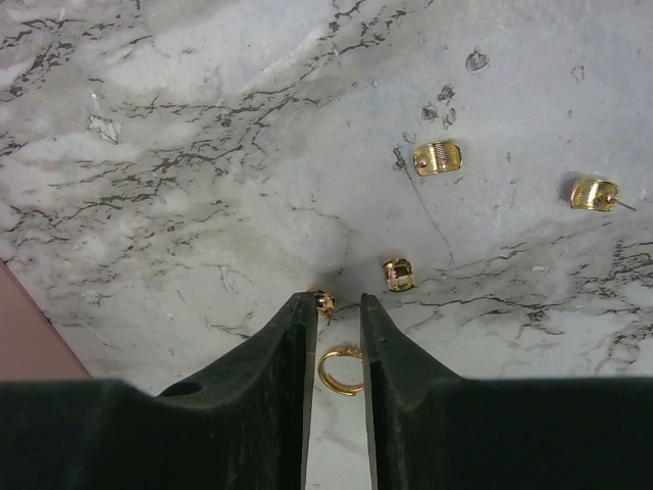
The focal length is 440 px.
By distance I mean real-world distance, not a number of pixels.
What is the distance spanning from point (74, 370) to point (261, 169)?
12.3 cm

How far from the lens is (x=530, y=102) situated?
125mm

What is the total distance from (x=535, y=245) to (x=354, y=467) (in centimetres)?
12.2

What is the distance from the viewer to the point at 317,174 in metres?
0.144

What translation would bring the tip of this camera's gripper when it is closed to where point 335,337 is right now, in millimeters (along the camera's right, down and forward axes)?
(0, 15, 18)

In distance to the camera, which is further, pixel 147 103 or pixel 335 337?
pixel 335 337

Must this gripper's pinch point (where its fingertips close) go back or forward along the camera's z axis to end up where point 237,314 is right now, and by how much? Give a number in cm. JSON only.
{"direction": "forward", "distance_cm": 2.2}

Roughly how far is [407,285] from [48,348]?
0.147 meters

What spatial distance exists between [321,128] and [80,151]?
0.086 metres

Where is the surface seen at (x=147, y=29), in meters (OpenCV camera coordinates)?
(-0.054, -0.066, 0.137)

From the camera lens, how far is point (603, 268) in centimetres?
13.8

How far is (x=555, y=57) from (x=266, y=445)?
12.2cm

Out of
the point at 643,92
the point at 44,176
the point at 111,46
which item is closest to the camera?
the point at 643,92

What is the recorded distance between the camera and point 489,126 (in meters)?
0.129

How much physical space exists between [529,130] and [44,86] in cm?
15.6

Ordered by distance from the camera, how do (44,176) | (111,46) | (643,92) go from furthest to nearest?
1. (44,176)
2. (111,46)
3. (643,92)

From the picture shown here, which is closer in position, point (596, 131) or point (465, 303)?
point (596, 131)

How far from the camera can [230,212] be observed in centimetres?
15.5

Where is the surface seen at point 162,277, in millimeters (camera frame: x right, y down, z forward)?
(-61, 12, 170)

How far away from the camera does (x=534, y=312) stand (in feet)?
0.487

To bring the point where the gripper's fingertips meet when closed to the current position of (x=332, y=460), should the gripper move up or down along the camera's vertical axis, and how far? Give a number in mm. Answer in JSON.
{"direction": "down", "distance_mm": 74}

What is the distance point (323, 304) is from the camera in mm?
158

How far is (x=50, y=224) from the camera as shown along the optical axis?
0.559ft

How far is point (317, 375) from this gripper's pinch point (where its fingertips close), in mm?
41

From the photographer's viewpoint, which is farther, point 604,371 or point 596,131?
point 604,371

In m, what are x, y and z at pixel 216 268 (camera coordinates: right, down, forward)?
(-0.040, 0.009, 0.165)

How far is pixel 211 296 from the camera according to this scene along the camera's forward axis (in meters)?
0.170
